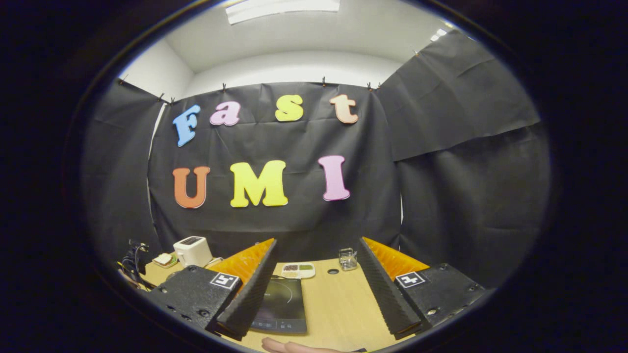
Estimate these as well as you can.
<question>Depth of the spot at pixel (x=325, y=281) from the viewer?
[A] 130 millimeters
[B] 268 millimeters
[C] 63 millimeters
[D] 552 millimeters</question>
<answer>[D]</answer>
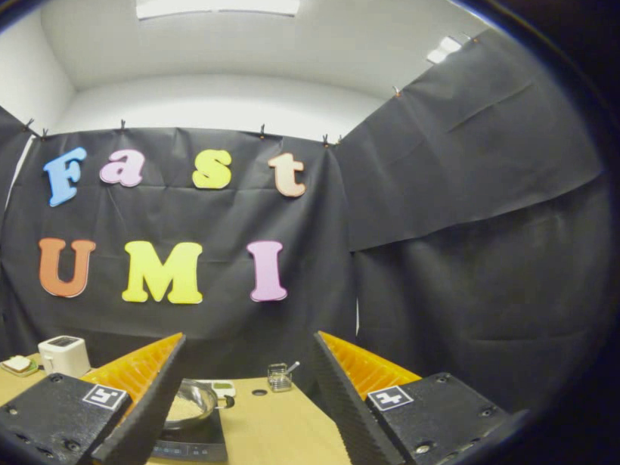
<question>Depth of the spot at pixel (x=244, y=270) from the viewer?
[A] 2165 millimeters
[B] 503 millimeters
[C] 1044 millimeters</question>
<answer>[C]</answer>
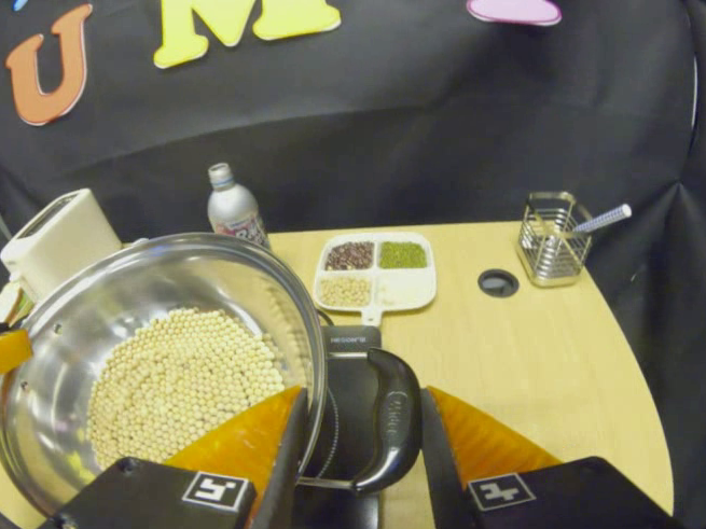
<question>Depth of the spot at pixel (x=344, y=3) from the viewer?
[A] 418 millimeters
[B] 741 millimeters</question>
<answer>[A]</answer>
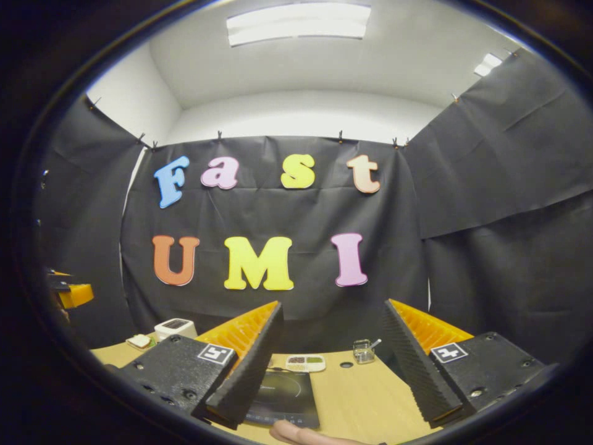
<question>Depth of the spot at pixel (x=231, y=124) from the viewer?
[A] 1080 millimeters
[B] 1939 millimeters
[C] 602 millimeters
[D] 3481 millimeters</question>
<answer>[B]</answer>
